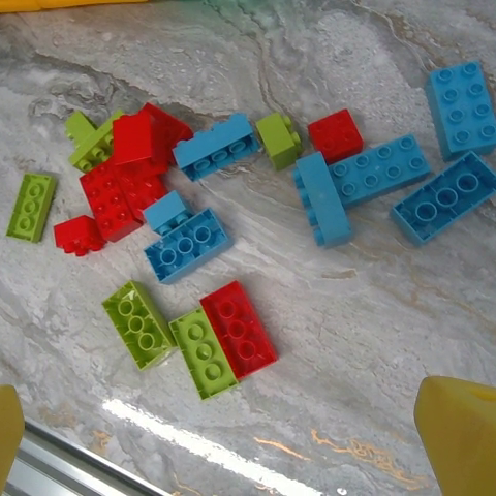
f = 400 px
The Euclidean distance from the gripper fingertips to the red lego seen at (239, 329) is 20.2 centimeters.
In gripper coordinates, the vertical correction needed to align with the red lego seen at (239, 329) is 10.6 centimeters down.
